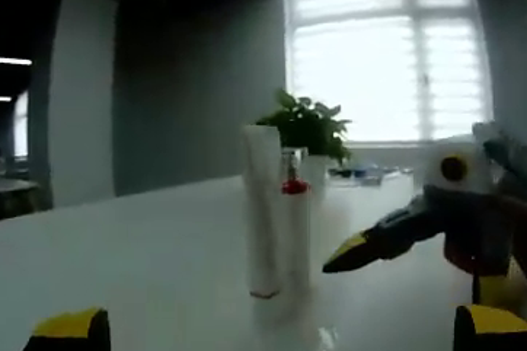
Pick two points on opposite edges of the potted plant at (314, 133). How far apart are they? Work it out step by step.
Actual size ≈ 34.8 cm
Edges: (277, 96), (342, 161)
Size in the image = √((342 − 277)² + (161 − 96)²) = 92 px
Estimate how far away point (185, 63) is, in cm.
295.6
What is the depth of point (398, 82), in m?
2.296
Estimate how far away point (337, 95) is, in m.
2.521
